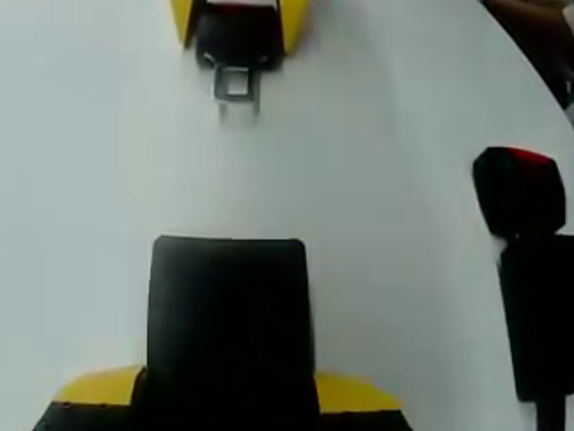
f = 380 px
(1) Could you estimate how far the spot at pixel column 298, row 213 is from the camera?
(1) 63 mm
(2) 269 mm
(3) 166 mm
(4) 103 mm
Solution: 3
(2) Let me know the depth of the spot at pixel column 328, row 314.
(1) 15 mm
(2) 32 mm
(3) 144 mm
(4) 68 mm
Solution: 3
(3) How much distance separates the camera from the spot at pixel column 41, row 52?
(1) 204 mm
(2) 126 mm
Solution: 1
